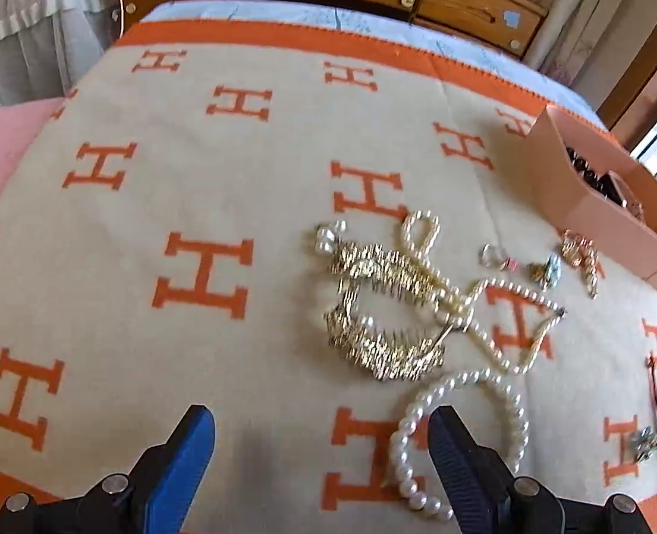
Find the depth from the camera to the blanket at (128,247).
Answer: 17.2 cm
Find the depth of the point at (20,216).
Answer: 17.0 cm
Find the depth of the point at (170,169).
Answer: 20.4 cm
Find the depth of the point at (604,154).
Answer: 29.1 cm
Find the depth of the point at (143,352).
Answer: 14.6 cm
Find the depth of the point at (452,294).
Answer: 18.6 cm
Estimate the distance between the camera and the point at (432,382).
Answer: 16.2 cm
